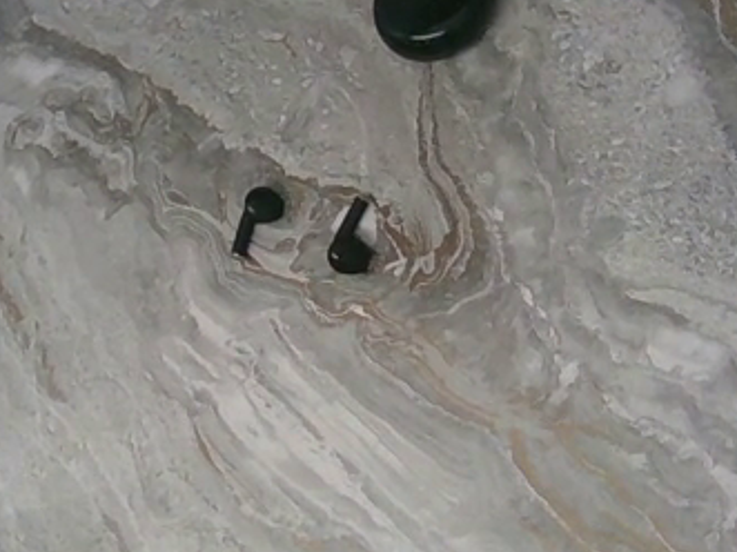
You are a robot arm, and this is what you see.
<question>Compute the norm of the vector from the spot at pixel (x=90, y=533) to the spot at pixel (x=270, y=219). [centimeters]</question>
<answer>Approximately 15.8 centimeters.</answer>
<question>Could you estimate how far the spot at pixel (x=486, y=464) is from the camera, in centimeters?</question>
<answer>That's 30.4 centimeters.</answer>
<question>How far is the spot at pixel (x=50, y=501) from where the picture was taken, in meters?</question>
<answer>Roughly 0.382 meters.</answer>
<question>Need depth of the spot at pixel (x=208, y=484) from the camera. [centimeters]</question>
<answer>Roughly 34.9 centimeters from the viewpoint.</answer>
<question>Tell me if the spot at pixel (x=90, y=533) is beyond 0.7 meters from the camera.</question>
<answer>No</answer>
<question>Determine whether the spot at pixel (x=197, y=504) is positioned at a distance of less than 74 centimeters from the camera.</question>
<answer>Yes</answer>
